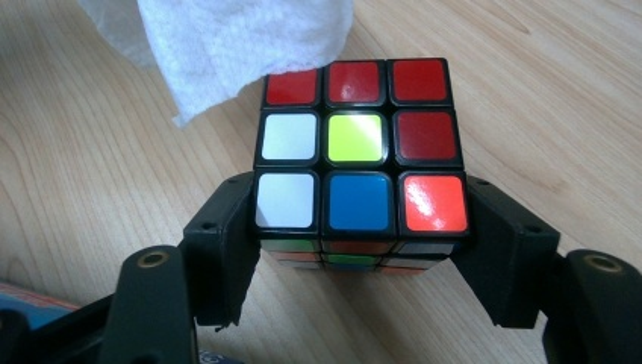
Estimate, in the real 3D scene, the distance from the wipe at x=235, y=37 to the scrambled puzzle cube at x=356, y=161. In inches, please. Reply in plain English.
About 2.3 inches.
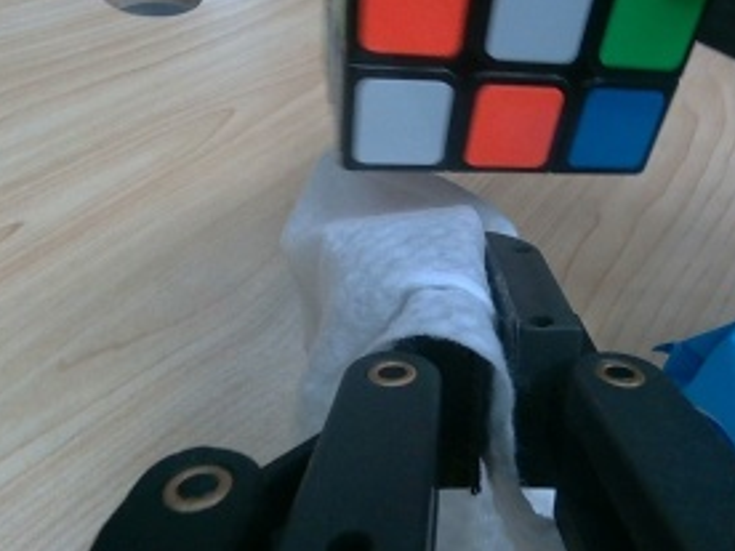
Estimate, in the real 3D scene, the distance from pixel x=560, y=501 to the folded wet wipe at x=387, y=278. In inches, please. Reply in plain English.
About 1.7 inches.
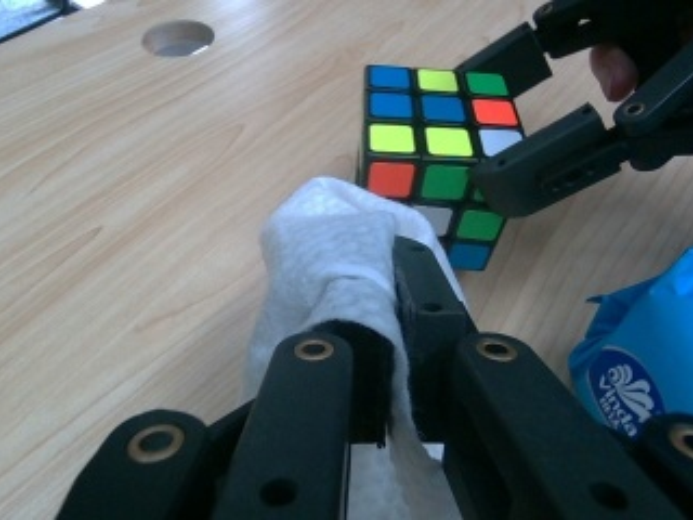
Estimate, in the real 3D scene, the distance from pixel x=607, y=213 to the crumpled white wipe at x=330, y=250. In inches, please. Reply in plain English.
About 7.8 inches.
